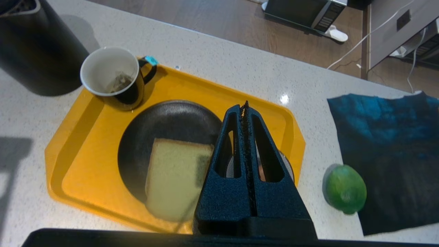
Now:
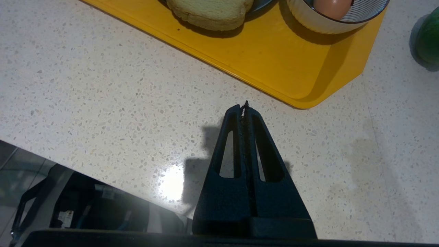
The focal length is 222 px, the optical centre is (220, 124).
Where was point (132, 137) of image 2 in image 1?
out of view
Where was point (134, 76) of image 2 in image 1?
out of view
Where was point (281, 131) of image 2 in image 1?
out of view
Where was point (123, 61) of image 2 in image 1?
out of view
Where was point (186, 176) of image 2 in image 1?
out of view
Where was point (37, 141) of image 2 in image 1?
out of view
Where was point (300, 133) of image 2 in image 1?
out of view
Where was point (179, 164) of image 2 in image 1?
out of view
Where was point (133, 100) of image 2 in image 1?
out of view
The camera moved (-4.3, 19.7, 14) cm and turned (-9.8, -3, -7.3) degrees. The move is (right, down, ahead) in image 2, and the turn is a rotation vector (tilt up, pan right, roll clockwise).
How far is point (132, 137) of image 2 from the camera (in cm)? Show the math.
Same point in image 1: out of view, so can't triangulate
Depth by eye: about 24.7 cm
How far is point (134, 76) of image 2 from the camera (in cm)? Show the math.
Same point in image 1: out of view, so can't triangulate
Depth by eye: about 26.0 cm
